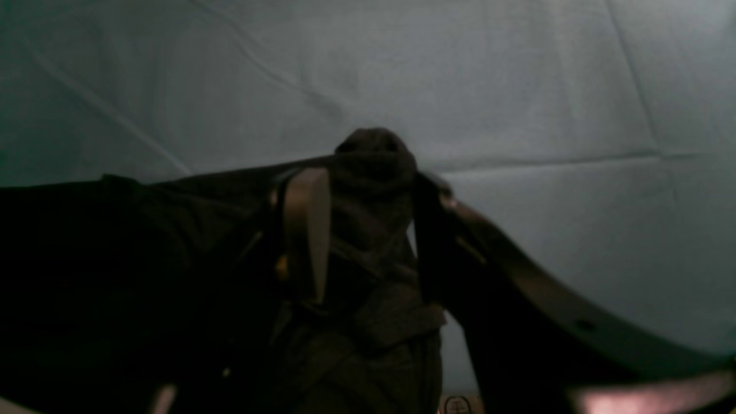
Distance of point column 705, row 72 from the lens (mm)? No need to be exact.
296 mm
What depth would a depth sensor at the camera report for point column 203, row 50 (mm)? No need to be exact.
330 mm
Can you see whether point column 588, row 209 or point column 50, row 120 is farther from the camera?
point column 50, row 120
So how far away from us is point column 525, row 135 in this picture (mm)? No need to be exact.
287 mm
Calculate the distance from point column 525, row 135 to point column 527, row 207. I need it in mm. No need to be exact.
68 mm
